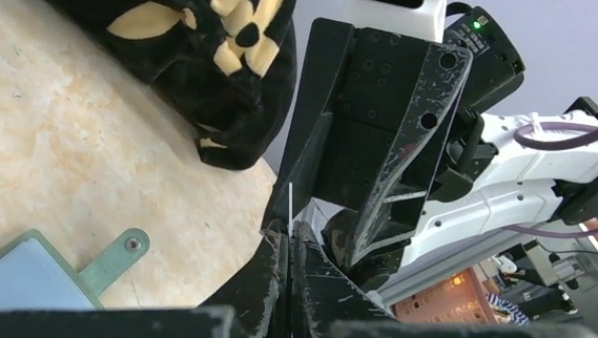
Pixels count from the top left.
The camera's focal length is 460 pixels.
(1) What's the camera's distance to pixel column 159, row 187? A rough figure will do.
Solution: 44 centimetres.
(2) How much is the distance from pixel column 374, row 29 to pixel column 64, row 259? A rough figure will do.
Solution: 23 centimetres
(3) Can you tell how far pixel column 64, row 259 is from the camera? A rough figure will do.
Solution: About 28 centimetres from the camera.
